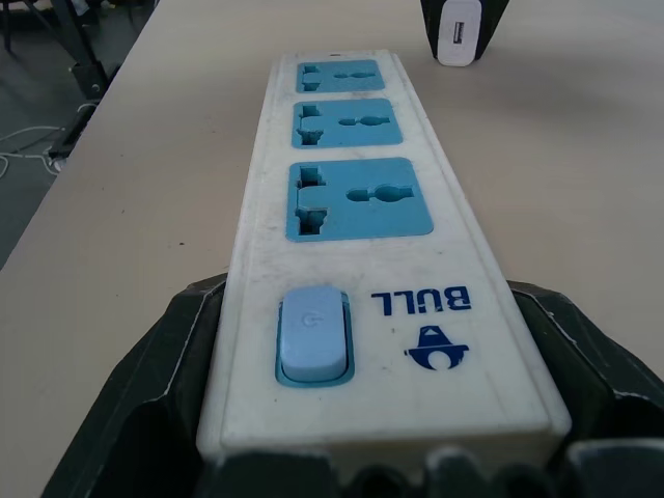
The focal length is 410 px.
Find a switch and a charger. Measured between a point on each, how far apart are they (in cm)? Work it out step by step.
Switch: at (312, 334), depth: about 6.6 cm
Charger: at (457, 29), depth: about 23.1 cm
Offset in the image plane: about 15.8 cm
Depth offset = 23.1 - 6.6 = 16.5 cm
Total distance = sqrt(offset in the image plane^2 + depth offset^2) = sqrt(15.8^2 + 16.5^2) = 22.8 cm
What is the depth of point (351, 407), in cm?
6.1
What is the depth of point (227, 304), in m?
0.075
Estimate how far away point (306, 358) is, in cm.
6.3
